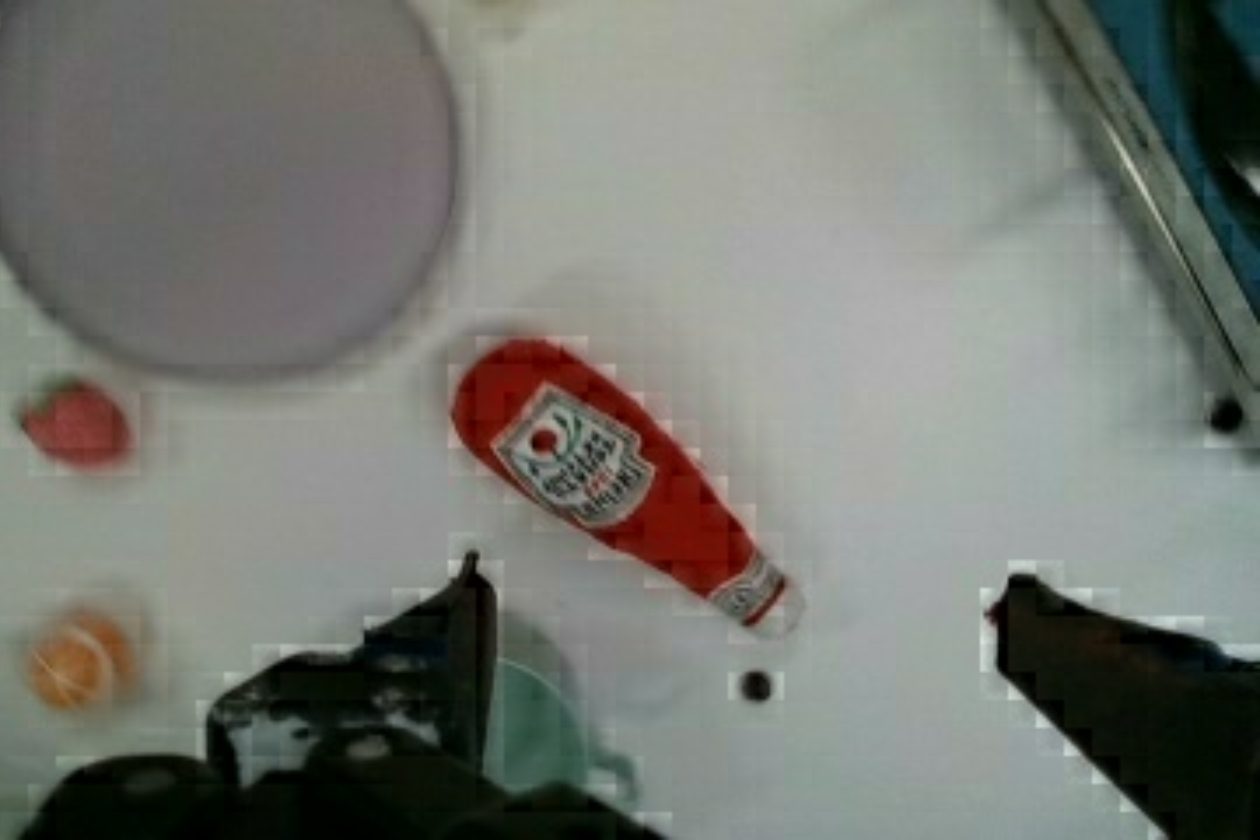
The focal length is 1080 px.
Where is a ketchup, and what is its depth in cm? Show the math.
Position in the image: (551, 425)
Edge pixels: (473, 367), (781, 598)
Span in the image = sqrt((781 - 473)^2 + (598 - 367)^2) = 385 px
Actual span: about 18.8 cm
Distance = focal length * actual span / span in the image = 1080 * 18.8 / 385 = 52.7 cm
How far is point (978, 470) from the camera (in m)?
0.550
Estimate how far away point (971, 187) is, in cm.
56.4
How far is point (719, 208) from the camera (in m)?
0.557
